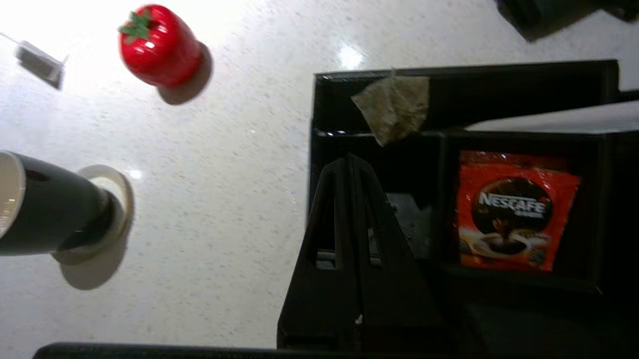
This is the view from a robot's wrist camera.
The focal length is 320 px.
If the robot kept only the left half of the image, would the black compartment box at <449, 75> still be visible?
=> no
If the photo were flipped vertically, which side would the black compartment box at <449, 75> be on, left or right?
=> right
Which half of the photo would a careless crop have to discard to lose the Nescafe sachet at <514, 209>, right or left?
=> right
